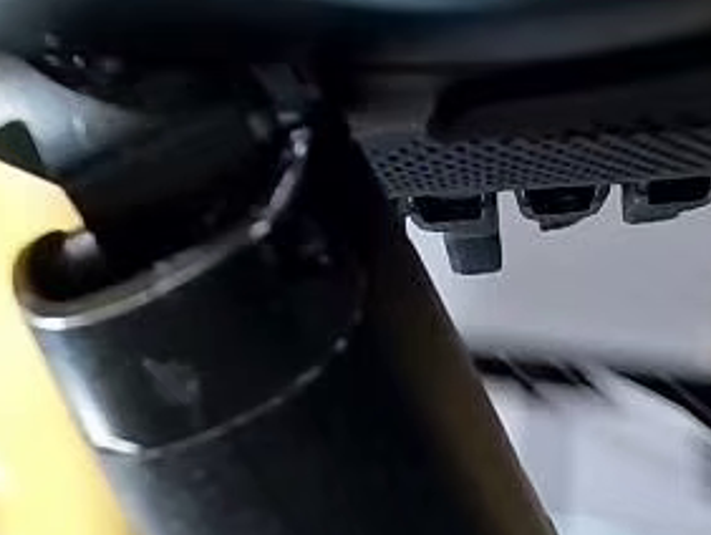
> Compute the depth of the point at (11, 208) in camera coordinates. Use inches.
Maybe 10.6 inches.
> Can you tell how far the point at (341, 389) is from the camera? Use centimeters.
5.7 centimeters, roughly.
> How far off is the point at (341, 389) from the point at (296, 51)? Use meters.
Looks like 0.024 meters.
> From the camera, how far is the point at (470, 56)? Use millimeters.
Estimated at 56 millimeters.
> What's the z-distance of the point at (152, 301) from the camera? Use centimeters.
The point at (152, 301) sits about 5.6 centimeters away.
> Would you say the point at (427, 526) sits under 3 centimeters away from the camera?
no
